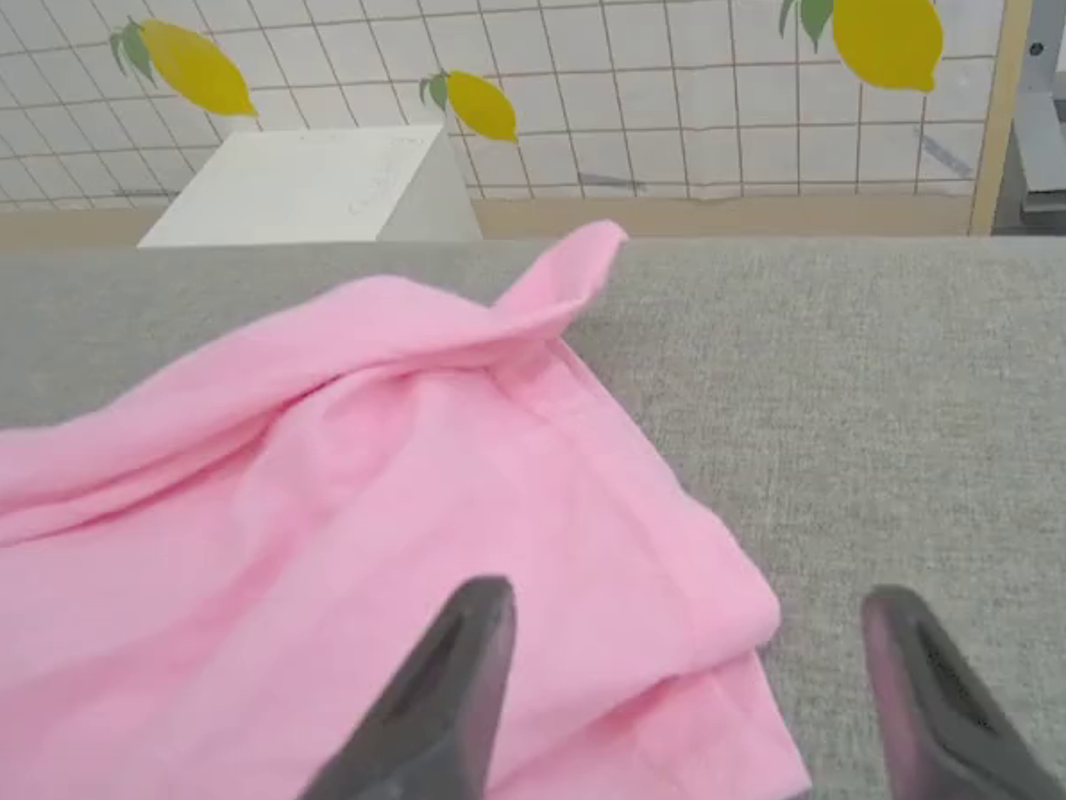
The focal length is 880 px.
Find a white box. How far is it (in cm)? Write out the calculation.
Position in the image: (313, 185)
Edges: (185, 186), (464, 179)
Size in the image = √((464 − 185)² + (186 − 179)²) = 279 px
True size ≈ 24.6 cm
Depth = focal length × true size ÷ size in the image = 880 × 24.6 ÷ 279 = 77.6 cm
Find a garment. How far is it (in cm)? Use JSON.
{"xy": [101, 598], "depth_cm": 18.3}
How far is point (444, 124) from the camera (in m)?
0.782
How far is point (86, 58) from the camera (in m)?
0.789
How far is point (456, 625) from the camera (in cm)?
9.9
